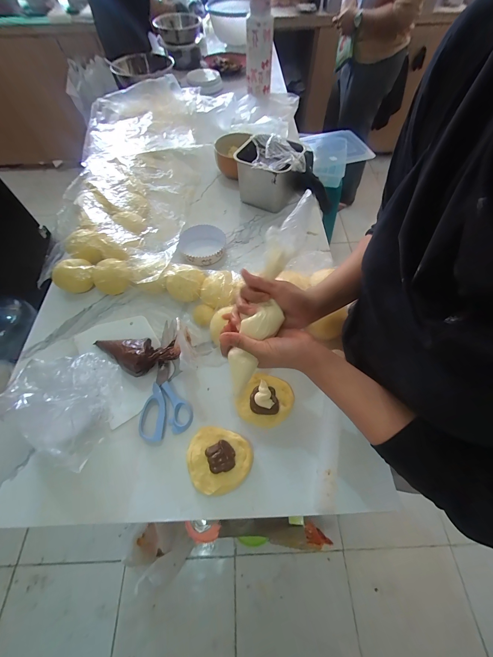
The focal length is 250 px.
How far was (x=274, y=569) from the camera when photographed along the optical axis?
1013 millimetres

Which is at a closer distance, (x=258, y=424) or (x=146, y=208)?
(x=258, y=424)

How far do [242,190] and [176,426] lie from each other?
0.533 meters

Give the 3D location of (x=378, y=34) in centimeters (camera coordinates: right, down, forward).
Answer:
(53.1, -118.7, 102.1)

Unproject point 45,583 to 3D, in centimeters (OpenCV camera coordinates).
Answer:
(-68.4, 86.6, 86.0)

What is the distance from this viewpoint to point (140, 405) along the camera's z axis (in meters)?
0.409

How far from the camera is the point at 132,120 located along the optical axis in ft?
2.385

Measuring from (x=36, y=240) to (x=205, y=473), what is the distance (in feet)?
5.192

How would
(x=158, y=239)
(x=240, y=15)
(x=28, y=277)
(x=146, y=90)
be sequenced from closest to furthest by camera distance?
(x=158, y=239), (x=146, y=90), (x=240, y=15), (x=28, y=277)

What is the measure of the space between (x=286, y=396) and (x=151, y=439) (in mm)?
212

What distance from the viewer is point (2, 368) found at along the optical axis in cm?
97.6

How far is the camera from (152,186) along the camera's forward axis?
1.930 feet

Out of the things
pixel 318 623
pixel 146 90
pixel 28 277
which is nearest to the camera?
pixel 146 90

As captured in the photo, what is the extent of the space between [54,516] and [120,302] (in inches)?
13.43

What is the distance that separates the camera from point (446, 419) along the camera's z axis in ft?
0.895

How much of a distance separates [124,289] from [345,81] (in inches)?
60.49

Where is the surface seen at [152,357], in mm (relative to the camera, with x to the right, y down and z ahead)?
(-152, 47, 407)

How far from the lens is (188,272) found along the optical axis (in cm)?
46.4

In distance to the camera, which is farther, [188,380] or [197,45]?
[197,45]

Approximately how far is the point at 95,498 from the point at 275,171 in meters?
0.642

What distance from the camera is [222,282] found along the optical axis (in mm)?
456

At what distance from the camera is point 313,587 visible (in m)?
0.979

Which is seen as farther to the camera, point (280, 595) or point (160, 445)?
point (280, 595)
